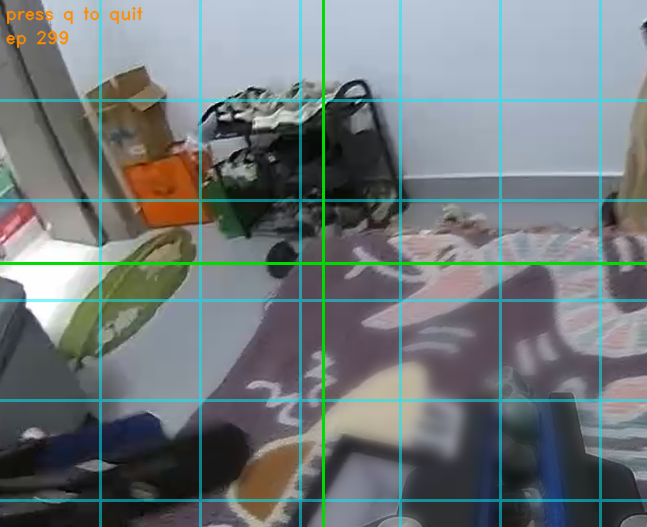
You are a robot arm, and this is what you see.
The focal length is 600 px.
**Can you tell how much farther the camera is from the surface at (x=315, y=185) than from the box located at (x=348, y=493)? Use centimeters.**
166 centimetres

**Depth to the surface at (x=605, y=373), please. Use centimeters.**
34 centimetres

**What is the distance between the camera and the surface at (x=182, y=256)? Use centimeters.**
247 centimetres

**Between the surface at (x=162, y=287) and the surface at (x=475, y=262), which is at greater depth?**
The surface at (x=162, y=287)

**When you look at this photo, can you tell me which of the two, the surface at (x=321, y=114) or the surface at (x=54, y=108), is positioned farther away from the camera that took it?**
The surface at (x=54, y=108)

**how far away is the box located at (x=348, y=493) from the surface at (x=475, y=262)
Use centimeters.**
23 centimetres

